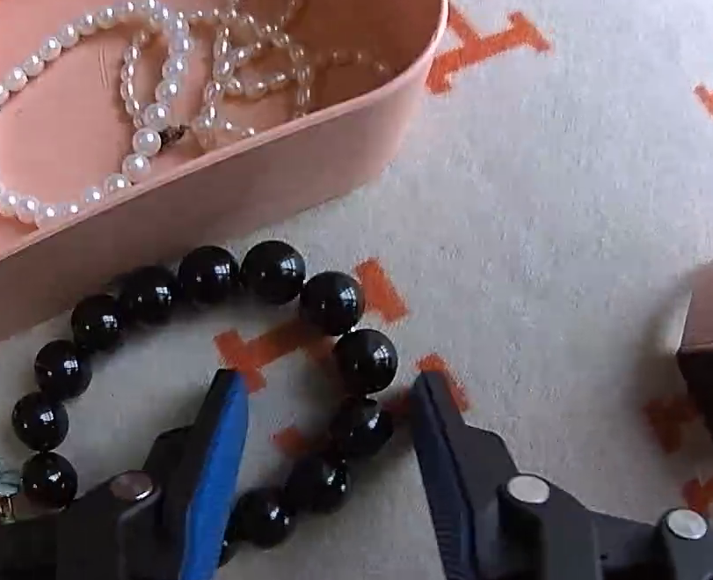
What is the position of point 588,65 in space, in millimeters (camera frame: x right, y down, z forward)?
(75, -70, 150)

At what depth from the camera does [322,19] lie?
0.144m

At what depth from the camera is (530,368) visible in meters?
0.133

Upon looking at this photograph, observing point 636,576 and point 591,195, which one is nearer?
point 636,576

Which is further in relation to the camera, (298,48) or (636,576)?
(298,48)

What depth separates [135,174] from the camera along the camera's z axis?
0.133 meters

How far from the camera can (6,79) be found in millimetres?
134

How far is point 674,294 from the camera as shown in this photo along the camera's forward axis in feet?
0.453

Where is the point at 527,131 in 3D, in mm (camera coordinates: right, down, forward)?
(49, -44, 145)

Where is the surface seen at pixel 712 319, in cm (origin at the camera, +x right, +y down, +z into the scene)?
(9.3, 0.9, 11.9)

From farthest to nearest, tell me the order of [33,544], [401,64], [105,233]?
[401,64] > [105,233] > [33,544]

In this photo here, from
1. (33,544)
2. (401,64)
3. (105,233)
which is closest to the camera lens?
(33,544)

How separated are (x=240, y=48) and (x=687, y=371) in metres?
0.155

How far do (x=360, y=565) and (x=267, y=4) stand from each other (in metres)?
0.160

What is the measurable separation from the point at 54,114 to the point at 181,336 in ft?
0.260

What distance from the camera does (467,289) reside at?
0.446 ft

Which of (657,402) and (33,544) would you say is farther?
(657,402)

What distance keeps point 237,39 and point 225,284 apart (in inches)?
2.89

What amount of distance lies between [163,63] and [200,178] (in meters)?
0.072

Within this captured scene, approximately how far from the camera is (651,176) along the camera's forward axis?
144 mm

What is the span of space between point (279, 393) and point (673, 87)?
0.158 metres

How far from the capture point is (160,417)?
0.127 meters

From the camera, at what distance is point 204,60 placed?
0.463 ft
